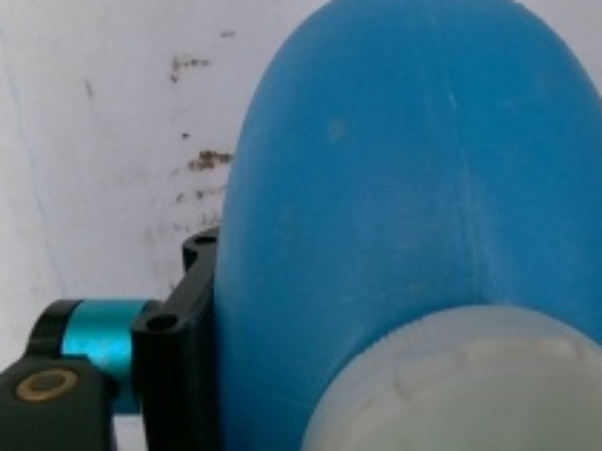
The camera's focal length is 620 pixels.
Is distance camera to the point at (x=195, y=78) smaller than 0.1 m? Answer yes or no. no
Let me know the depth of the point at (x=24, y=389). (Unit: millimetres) about 76 mm
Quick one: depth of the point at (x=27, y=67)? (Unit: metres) about 0.224 m
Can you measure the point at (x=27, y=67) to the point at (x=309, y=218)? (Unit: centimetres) about 17.8 cm
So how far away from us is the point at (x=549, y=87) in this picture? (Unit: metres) about 0.087 m
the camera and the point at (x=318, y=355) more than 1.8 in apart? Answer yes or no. yes
